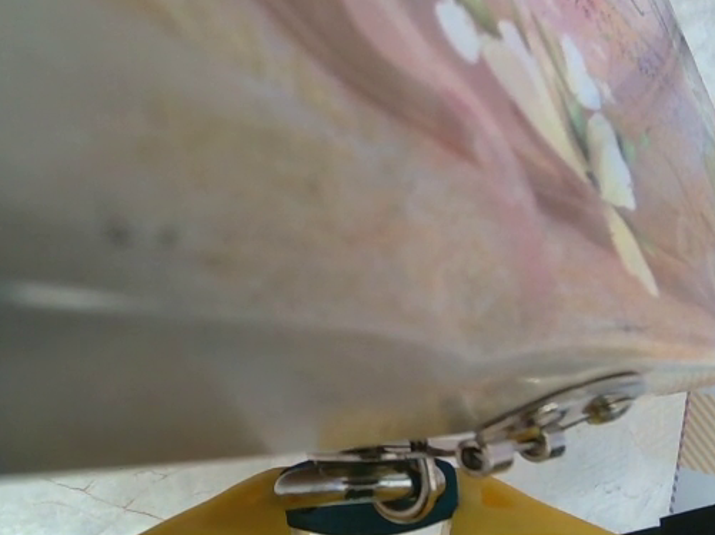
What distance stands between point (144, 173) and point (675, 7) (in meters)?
0.55

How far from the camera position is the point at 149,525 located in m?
0.17

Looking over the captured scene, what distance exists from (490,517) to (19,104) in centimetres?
6.9

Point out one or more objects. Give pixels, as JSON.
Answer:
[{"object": "small teal-blue padlock", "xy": [346, 517]}, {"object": "silver latch", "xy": [356, 480]}, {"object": "pink illustrated tin", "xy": [277, 206]}]

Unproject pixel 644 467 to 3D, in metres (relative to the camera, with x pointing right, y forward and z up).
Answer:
(0.263, 0.496, -0.183)

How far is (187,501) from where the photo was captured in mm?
182

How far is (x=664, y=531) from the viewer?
14.9 centimetres

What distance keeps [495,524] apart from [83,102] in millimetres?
67

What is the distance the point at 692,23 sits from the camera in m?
0.49

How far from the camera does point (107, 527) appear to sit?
6.47 inches

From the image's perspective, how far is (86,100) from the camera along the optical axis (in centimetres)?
2.9

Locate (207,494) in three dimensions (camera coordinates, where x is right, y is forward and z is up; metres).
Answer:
(-0.051, 0.187, -0.077)

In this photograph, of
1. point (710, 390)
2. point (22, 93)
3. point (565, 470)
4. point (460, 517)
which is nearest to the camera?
point (22, 93)

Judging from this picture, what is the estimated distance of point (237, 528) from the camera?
0.07m

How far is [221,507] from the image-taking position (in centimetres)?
7.5

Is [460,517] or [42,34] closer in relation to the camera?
[42,34]

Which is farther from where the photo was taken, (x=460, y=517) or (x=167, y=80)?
(x=460, y=517)
